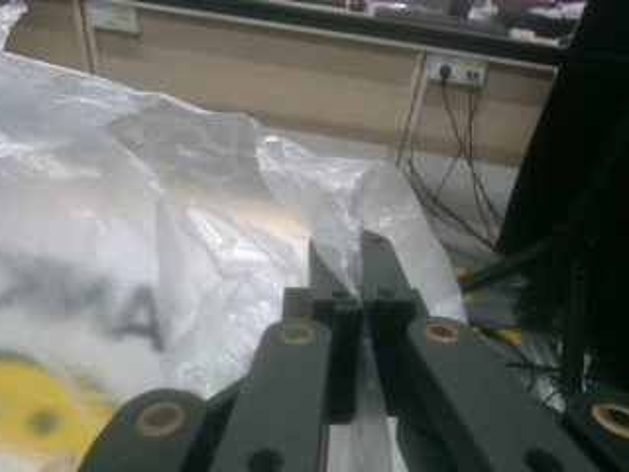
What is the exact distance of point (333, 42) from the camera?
1.479m

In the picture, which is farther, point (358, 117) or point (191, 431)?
point (358, 117)

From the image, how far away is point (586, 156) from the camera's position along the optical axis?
113.8 centimetres

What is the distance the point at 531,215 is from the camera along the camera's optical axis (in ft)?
4.243

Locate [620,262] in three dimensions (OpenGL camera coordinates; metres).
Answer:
(0.793, -0.069, -1.112)

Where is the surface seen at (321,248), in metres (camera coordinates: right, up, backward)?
(0.002, -0.003, -0.110)

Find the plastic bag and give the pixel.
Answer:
(187, 207)

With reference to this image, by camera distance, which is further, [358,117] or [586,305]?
[358,117]

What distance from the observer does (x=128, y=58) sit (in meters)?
1.594

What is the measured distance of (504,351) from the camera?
125.9 cm

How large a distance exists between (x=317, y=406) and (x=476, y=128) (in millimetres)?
1638

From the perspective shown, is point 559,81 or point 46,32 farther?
point 46,32

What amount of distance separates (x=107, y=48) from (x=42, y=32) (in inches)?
9.33

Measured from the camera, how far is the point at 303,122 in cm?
167.5

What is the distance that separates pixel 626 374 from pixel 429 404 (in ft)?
4.455

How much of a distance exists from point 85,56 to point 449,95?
4.410 ft

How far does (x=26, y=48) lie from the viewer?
1.600 meters

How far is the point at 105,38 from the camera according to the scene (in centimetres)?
155.7
